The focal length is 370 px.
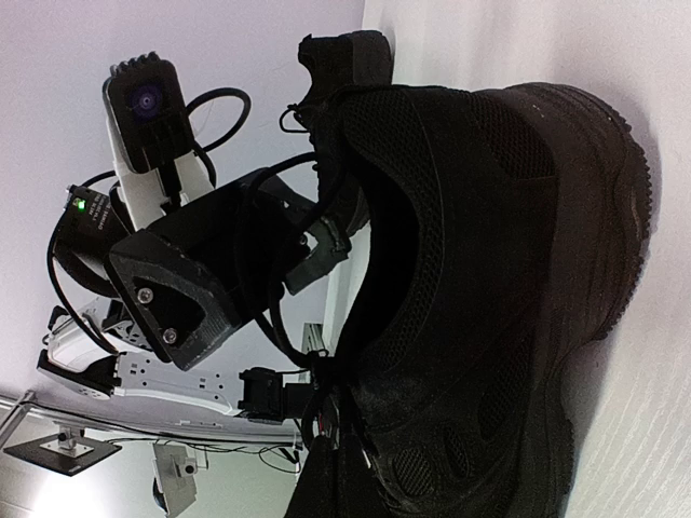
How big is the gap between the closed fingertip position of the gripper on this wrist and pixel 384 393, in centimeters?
3.0

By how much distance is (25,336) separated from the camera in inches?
26.24

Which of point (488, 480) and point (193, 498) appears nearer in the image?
point (488, 480)

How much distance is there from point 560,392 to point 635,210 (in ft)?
0.293

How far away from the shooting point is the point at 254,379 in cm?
56.1

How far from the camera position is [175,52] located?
57.5 centimetres

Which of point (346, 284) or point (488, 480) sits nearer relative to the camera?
point (488, 480)

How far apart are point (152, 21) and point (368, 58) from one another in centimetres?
46.6

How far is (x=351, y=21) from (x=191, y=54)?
0.309 m

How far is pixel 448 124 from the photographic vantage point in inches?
3.91

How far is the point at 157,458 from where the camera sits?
2.346 feet

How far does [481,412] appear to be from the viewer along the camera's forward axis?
0.358 ft

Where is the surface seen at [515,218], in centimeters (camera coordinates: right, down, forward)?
(5.1, -1.2, 9.8)

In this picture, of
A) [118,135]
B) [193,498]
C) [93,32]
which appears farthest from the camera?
[193,498]

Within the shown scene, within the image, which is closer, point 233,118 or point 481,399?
point 481,399

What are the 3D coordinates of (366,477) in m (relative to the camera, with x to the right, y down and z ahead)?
(0.006, 0.048, 0.072)

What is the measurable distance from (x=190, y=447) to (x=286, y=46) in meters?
0.951

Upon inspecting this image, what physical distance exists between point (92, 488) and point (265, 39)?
1.375 meters

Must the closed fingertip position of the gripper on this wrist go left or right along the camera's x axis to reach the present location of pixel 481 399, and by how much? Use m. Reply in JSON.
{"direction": "right", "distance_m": 0.044}

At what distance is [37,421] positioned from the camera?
695 millimetres

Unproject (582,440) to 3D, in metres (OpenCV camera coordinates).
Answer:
(0.105, 0.078, 0.123)

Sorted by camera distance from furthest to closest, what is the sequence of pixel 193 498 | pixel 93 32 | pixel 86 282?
1. pixel 193 498
2. pixel 93 32
3. pixel 86 282

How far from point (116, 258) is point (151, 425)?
32.54 inches

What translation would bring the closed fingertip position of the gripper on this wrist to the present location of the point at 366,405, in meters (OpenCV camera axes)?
(0.008, 0.001, 0.033)

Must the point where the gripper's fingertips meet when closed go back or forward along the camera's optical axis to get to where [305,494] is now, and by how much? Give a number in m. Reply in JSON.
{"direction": "back", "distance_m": 0.030}

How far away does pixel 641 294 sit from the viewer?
106 mm

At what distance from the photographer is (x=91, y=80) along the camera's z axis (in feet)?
1.815
